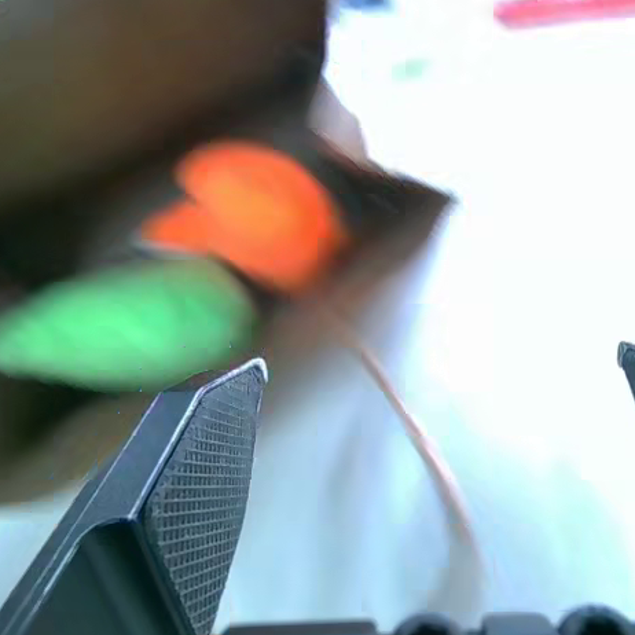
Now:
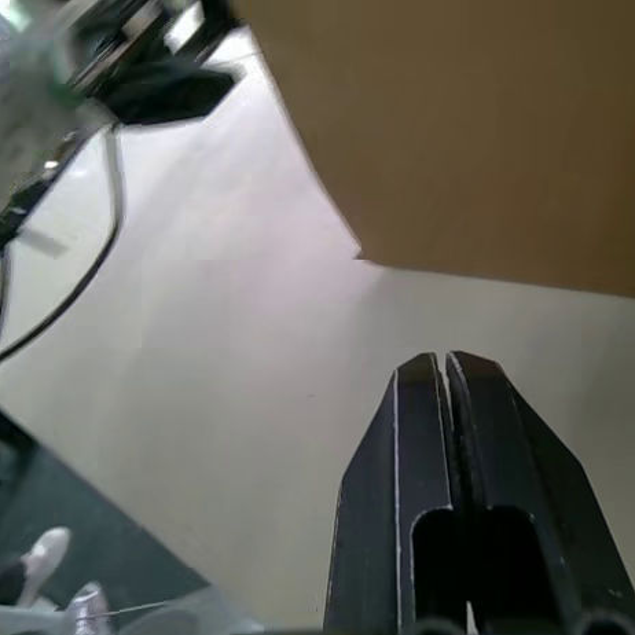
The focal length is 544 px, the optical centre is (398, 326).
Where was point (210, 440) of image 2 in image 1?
out of view
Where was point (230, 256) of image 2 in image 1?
out of view
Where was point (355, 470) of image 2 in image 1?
on the gripper
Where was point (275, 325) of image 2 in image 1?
out of view
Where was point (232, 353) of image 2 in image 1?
out of view
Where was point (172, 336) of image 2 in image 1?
out of view
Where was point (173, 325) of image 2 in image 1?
out of view
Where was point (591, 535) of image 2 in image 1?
on the gripper
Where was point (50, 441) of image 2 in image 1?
out of view
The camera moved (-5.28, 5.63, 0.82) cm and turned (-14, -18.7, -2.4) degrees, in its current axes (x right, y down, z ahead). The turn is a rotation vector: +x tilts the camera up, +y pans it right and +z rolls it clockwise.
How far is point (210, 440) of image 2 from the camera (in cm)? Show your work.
Same point in image 1: out of view, so can't triangulate
Depth by eye ≈ 26.6 cm
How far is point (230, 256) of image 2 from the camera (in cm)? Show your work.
Same point in image 1: out of view, so can't triangulate
Depth by eye ≈ 34.2 cm
